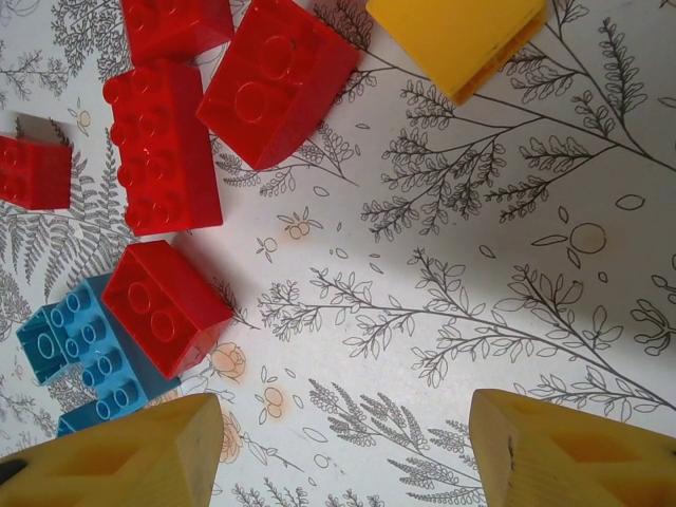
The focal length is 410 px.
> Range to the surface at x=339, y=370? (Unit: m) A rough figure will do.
0.16 m.
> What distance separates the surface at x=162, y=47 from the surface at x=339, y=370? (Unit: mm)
138 mm.
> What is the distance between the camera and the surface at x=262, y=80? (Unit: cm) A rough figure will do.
13 cm.
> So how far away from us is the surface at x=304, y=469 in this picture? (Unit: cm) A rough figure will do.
17 cm.
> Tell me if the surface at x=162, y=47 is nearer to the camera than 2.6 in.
Nope.
